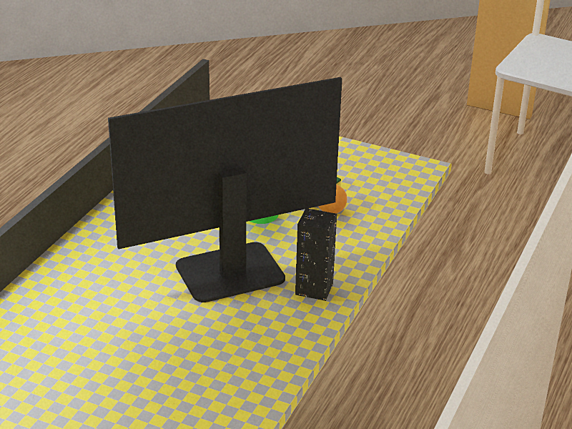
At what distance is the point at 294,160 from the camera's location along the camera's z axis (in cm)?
254.2

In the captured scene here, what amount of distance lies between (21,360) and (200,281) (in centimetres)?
44.1

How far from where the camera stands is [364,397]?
139.62 inches

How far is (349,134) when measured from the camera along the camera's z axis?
4907mm

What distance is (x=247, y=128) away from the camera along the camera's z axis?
8.027 feet

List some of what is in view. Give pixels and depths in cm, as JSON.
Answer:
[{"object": "monitor", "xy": [225, 176], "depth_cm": 246.0}]

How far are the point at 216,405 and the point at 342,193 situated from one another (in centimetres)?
74.9

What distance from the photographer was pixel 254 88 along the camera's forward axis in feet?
17.183

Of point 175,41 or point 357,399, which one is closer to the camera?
point 357,399

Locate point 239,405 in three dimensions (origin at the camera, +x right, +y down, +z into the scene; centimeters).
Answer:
(-9.1, 37.8, 227.9)

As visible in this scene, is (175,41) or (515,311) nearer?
(515,311)

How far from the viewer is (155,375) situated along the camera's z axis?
234.7 cm

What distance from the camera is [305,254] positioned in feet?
8.236

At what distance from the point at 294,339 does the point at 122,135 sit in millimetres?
563

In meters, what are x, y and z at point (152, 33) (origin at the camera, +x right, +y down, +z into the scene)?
(-0.639, -0.869, 5.534)

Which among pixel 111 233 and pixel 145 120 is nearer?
pixel 145 120

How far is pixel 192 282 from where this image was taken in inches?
102.09

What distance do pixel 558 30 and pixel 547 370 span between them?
3.063 meters
